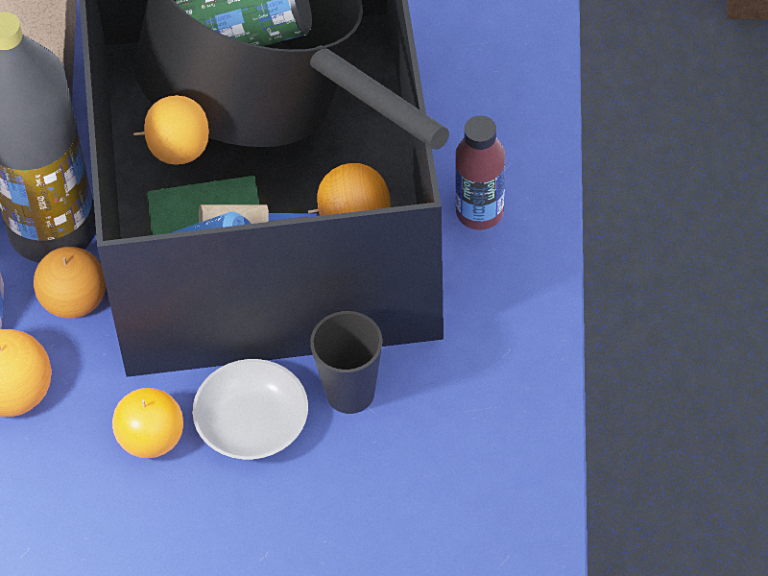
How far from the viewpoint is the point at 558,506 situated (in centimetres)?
228.0

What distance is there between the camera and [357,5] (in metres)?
2.405

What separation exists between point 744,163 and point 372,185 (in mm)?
1358

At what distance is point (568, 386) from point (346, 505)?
23.9cm

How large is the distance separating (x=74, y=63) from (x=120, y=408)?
0.446 metres

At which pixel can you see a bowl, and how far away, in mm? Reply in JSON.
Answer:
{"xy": [250, 409], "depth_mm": 2339}

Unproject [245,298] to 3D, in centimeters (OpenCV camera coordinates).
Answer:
(-12.5, 0.9, 227.8)

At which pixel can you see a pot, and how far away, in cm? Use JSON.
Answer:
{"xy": [265, 78], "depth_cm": 232.4}

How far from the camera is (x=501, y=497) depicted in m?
2.286

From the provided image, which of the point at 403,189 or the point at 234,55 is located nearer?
the point at 234,55

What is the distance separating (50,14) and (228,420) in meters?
0.479

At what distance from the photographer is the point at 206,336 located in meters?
2.324

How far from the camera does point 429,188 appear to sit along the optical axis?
2244 millimetres

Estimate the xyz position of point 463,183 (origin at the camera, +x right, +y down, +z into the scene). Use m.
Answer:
(0.075, -0.099, 2.392)

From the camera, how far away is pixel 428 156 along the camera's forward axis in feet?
7.297

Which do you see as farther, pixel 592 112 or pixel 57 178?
pixel 592 112

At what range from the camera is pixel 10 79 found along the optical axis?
2224mm

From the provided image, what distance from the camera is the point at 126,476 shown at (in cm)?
230.9

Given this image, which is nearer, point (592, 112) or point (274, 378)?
point (274, 378)
